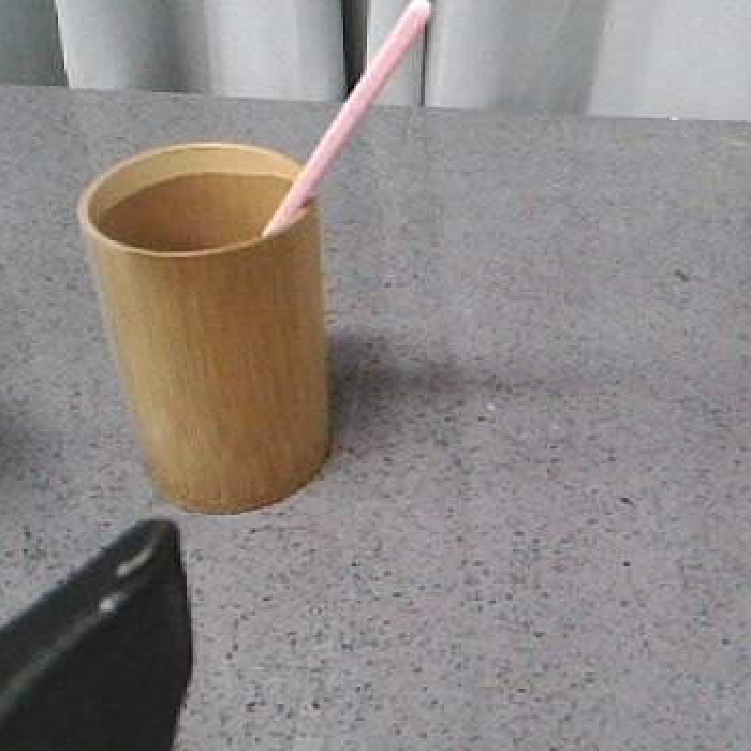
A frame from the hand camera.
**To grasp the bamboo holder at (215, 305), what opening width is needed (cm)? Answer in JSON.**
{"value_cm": 7.6}

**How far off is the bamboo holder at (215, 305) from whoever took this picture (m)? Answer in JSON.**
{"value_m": 0.363}

